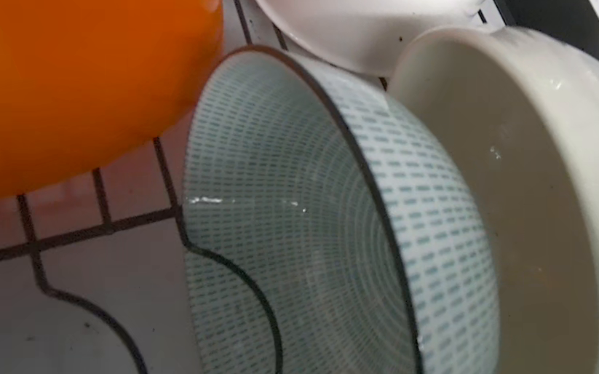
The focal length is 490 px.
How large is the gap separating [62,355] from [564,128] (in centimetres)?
15.5

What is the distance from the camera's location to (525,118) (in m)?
0.103

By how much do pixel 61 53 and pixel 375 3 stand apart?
0.091 m

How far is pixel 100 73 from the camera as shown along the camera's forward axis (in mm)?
143

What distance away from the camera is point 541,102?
96 mm

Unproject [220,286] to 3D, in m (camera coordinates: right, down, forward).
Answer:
(-0.021, 0.029, 0.169)

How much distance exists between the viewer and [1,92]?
0.135 metres

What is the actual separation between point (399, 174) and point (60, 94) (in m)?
0.094

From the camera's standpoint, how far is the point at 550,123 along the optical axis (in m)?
0.094

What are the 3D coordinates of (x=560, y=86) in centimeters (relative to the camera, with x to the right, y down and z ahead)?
(5.8, -2.1, 9.9)

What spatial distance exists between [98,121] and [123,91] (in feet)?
0.034

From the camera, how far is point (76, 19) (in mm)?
128

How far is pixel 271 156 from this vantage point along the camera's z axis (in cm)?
15.1

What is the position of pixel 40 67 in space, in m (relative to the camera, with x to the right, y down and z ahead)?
(-0.055, -0.026, 0.133)

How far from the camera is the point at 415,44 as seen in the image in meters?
0.139

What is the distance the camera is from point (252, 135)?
14.9cm
